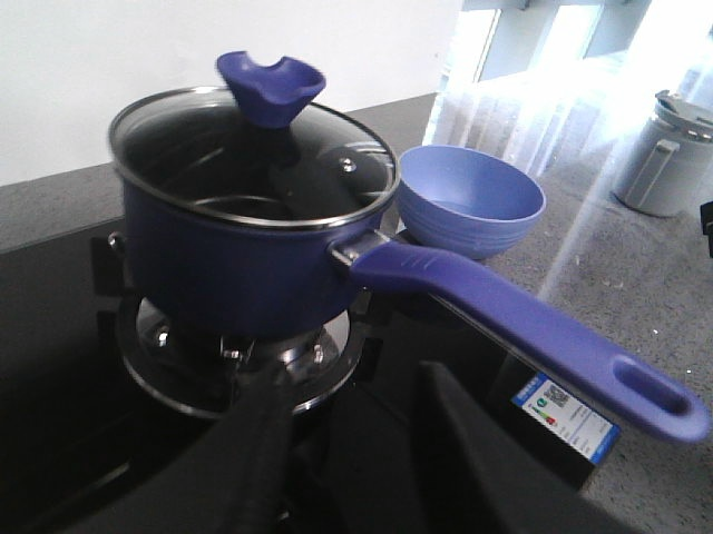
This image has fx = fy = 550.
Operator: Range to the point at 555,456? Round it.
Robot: 8 cm or so.
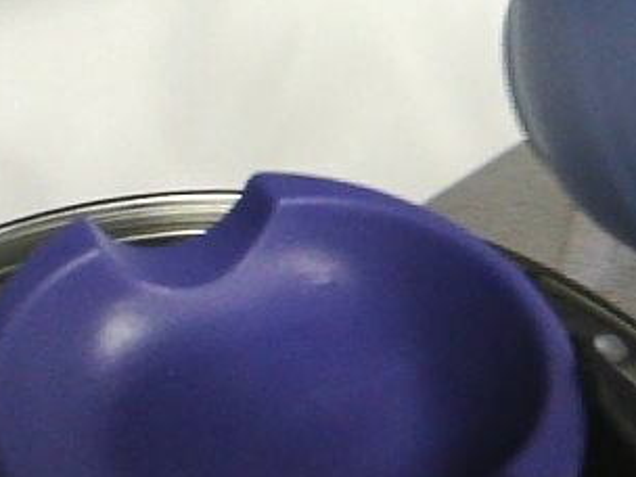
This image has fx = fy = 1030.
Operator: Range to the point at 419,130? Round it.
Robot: 69 cm or so.
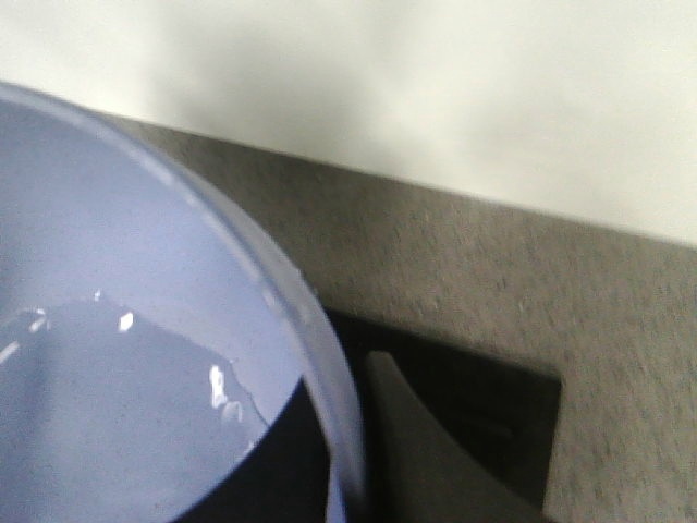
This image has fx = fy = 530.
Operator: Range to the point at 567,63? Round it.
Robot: 27 cm or so.
